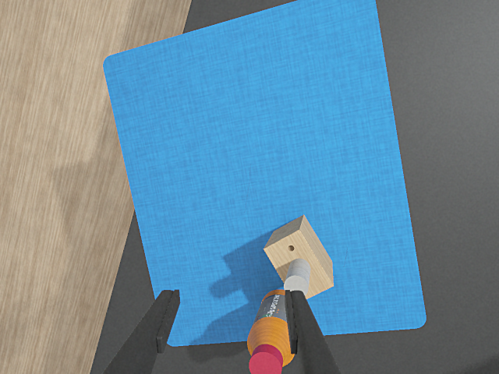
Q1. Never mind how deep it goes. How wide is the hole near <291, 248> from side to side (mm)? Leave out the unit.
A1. 6

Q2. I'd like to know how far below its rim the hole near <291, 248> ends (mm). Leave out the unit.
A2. 5

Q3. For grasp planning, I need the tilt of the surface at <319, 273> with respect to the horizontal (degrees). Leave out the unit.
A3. 1

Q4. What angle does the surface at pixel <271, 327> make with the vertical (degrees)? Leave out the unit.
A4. 26

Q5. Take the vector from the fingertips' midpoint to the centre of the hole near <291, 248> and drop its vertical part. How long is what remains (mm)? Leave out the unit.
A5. 40

